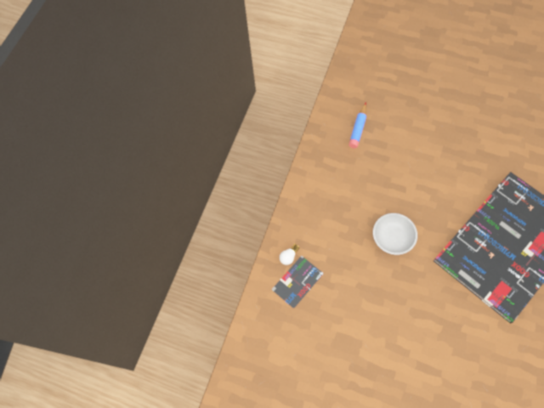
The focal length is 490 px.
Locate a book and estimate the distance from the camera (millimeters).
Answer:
(501, 248), 903 millimeters

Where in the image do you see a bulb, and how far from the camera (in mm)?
(288, 255), 902 mm

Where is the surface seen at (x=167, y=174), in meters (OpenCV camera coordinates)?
(-0.281, -0.079, 1.330)

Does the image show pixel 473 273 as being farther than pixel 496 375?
Yes

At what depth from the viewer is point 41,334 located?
3.163 ft

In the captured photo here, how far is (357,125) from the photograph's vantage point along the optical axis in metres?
1.010

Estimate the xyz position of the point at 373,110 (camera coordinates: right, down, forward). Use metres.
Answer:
(0.215, -0.197, 1.042)

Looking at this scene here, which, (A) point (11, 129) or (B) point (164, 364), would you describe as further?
(B) point (164, 364)

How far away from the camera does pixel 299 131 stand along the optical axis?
1840 mm

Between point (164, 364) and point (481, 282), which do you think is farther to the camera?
point (164, 364)

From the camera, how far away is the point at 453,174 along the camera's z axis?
3.205 ft

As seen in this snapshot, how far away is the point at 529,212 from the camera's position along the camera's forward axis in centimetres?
92.6

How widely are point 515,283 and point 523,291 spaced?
0.017 meters

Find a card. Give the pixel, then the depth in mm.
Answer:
(297, 281), 908 mm

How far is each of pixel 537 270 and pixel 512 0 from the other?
2.127 ft

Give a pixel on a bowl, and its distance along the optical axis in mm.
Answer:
(395,234), 931 mm

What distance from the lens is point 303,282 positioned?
90.6cm

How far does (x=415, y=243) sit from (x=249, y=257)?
2.740 ft

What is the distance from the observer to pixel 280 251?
0.933 m

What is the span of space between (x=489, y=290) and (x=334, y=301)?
0.274 m

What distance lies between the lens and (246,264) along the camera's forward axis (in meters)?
1.651
